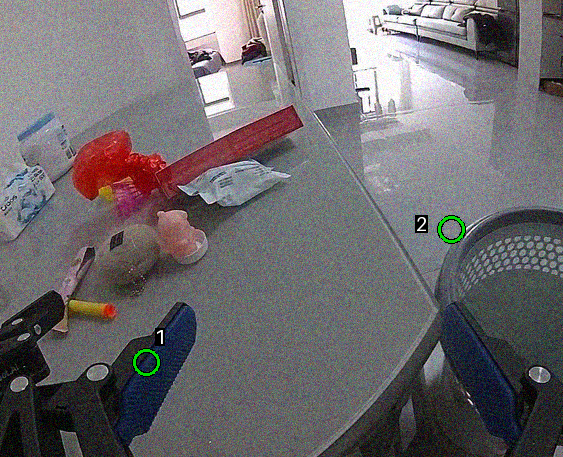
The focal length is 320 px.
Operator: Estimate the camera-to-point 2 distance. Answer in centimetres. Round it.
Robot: 125cm
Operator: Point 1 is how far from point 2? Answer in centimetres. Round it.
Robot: 141cm
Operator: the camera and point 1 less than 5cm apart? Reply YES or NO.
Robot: NO
